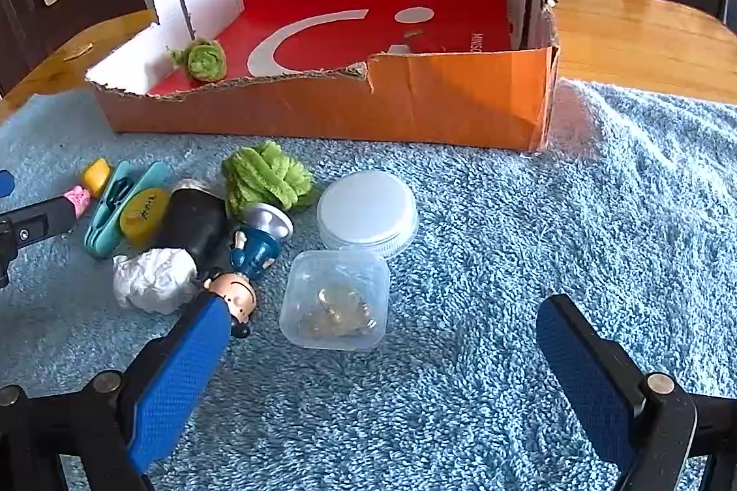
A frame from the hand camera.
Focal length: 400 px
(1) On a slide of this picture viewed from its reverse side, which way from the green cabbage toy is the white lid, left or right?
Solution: left
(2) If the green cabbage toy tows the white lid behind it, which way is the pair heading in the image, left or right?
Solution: left
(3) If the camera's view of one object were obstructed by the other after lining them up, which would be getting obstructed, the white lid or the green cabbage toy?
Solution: the green cabbage toy
